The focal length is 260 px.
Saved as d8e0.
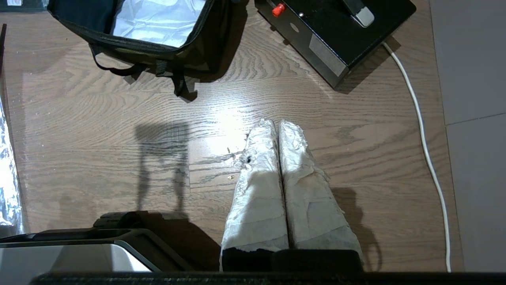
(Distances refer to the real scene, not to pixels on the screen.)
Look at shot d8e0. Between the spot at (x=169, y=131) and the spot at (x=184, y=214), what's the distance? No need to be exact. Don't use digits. Twenty centimetres
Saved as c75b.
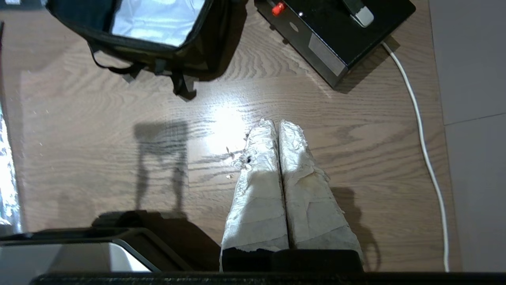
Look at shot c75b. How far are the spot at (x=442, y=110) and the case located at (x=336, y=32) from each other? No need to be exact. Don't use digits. Thirty-four centimetres
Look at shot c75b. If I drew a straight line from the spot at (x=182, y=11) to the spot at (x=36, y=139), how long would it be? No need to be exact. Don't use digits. Forty-nine centimetres
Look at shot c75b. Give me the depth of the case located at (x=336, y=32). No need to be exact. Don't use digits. Forty-six centimetres
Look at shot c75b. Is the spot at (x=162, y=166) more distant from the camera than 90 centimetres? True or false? False
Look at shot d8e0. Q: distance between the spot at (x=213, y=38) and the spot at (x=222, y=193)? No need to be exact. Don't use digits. Thirty-five centimetres
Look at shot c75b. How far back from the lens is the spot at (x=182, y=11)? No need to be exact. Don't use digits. Sixty-two centimetres
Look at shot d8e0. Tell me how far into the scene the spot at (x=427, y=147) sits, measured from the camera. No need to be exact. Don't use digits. Fifty-eight centimetres
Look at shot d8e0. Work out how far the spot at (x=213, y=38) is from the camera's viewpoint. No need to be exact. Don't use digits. Fifty-four centimetres
